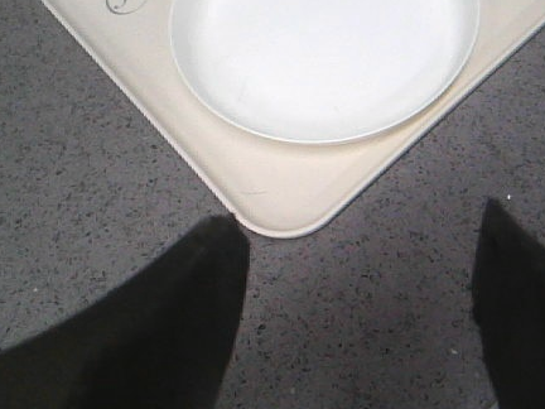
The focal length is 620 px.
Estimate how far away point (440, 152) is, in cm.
34.0
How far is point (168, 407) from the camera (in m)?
0.086
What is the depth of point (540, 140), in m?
0.339
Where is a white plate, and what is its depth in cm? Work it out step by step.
Location: (324, 17)
Endpoints: (170, 18), (477, 18)
Apparent span = 477 - 170 = 307 px
Real span ≈ 18.3 cm
Distance from the camera = focal length · real span / apparent span = 620 · 18.3 / 307 = 37.0 cm
